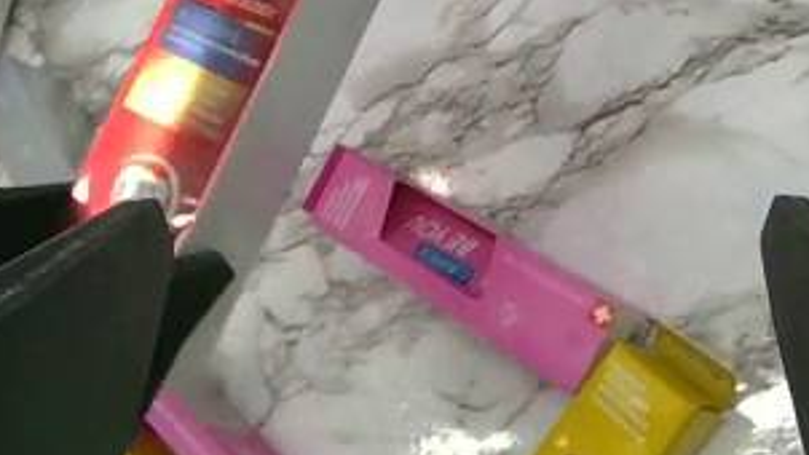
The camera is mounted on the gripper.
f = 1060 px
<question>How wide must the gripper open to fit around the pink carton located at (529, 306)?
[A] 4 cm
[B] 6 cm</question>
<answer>A</answer>
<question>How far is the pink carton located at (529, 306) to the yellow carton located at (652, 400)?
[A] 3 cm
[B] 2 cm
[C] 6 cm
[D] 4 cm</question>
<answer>C</answer>
